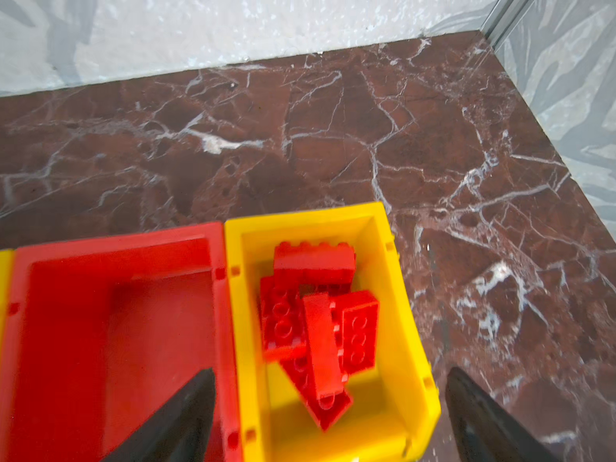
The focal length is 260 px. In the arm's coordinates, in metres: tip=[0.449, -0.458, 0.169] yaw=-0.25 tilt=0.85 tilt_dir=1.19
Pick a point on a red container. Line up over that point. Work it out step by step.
Red container: at (117, 324)
Going straight down, the gripper lands at: (304, 365)
Error right in the picture ≈ -0.153 m
Error up in the picture ≈ 0.029 m
Picture right, in the arm's axes = (cos(yaw), sin(yaw)) = (cos(-0.25), sin(-0.25)) = (0.969, -0.247)
Picture up, in the arm's axes = (-sin(yaw), cos(yaw)) = (0.247, 0.969)
Move = error right × picture right + error up × picture up = -0.153 × (0.969, -0.247) + 0.029 × (0.247, 0.969) = (-0.141, 0.066) m
Target = tip + move = (0.449, -0.458) + (-0.141, 0.066) = (0.308, -0.392) m
Distance to move = √((-0.141)² + 0.066²) = 0.156 m
Lined up before the move (within 0.02 m)? 0.156 ≥ 0.02, so no
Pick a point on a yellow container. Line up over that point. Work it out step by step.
Yellow container: at (379, 437)
Going straight down, the gripper lands at: (304, 365)
Error right in the picture ≈ 0.058 m
Error up in the picture ≈ -0.047 m
Picture right, in the arm's axes = (cos(yaw), sin(yaw)) = (cos(-0.25), sin(-0.25)) = (0.969, -0.247)
Picture up, in the arm's axes = (-sin(yaw), cos(yaw)) = (0.247, 0.969)
Move = error right × picture right + error up × picture up = 0.058 × (0.969, -0.247) + (-0.047) × (0.247, 0.969) = (0.045, -0.060) m
Target = tip + move = (0.449, -0.458) + (0.045, -0.060) = (0.494, -0.518) m
Distance to move = √(0.045² + (-0.060)²) = 0.075 m
Lined up before the move (within 0.02 m)? 0.075 ≥ 0.02, so no
